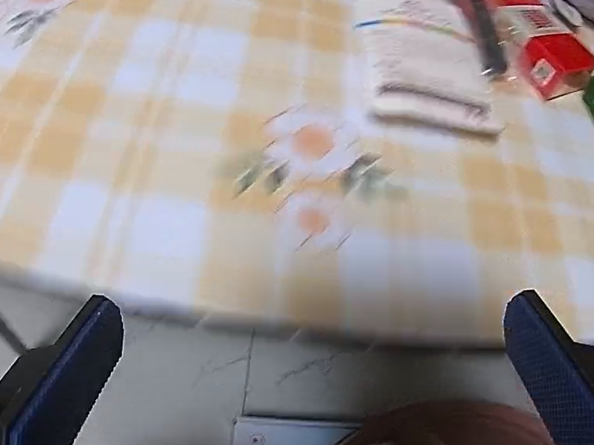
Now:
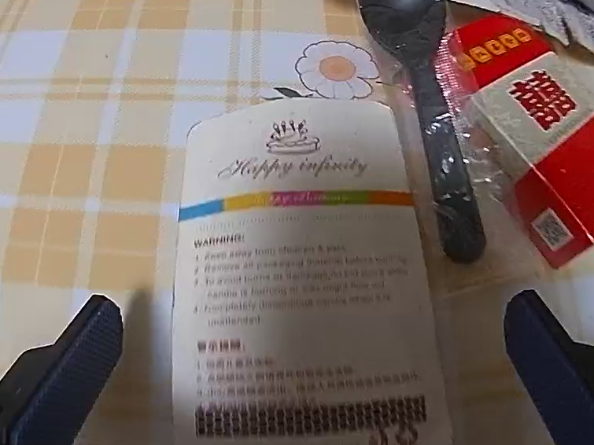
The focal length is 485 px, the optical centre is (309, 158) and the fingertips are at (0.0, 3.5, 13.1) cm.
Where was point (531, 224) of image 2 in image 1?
[532, 72]
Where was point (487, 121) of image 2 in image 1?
[508, 19]
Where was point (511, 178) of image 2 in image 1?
[520, 45]
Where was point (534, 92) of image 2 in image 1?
[534, 15]
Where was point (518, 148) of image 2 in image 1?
[524, 32]
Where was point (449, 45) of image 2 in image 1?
out of view
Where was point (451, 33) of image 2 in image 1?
out of view
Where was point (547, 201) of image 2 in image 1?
[541, 56]
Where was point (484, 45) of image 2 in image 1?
out of view
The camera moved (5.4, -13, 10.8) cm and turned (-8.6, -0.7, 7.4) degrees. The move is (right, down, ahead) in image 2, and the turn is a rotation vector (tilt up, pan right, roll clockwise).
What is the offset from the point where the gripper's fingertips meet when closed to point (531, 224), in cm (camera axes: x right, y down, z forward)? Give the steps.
Same point in image 1: (532, 72)
Lens distortion: too large to triangulate
Depth by eye ≈ 14.6 cm
Right of the camera ≈ 7.3 cm
Down from the camera ≈ 2.2 cm
Offset = (right, down, depth) - fingertips = (7.3, 2.2, 14.6) - (0.0, 3.5, 13.1) = (7.3, -1.3, 1.5) cm
Is that point where the fingertips would close? no
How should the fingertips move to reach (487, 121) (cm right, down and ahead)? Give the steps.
Same point in image 1: (508, 19)
Lens distortion: too large to triangulate
Depth by eye ≈ 14.5 cm
Right of the camera ≈ 5.6 cm
Down from the camera ≈ -1.2 cm
Offset = (right, down, depth) - fingertips = (5.6, -1.2, 14.5) - (0.0, 3.5, 13.1) = (5.6, -4.7, 1.4) cm
Is that point where the fingertips would close? no
